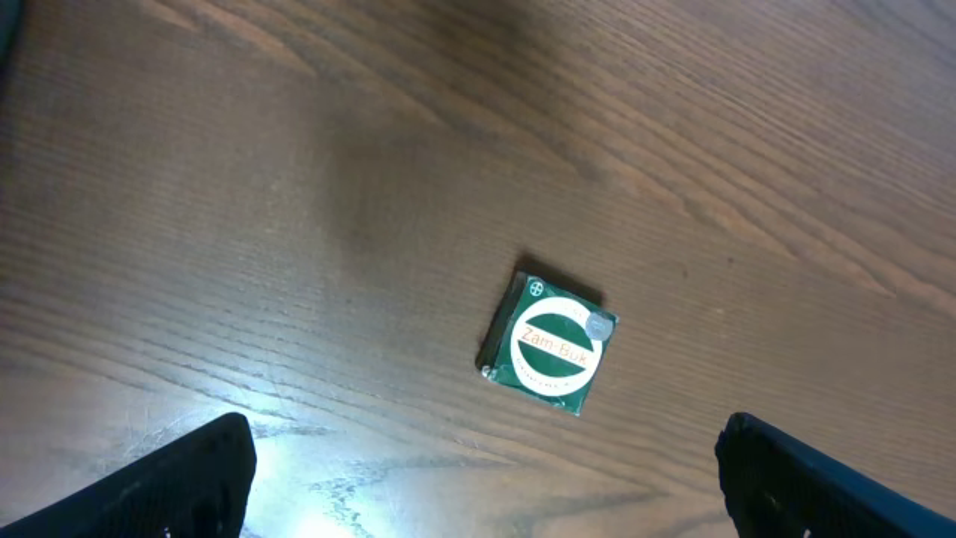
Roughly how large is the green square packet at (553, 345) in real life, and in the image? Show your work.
True span ≈ 6.5 cm
Opposite edges: (493, 320), (598, 364)
Apparent span = √((598 - 493)² + (364 - 320)²) = 114 px
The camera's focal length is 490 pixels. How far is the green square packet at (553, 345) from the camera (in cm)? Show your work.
Distance = focal length × true span / apparent span = 490 × 6.5 / 114 = 27.9 cm
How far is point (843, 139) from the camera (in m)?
0.367
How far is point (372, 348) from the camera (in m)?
0.266
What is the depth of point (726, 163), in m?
0.335
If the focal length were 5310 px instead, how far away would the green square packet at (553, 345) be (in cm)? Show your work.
Distance = focal length × true span / apparent span = 5310 × 6.5 / 114 = 302.8 cm
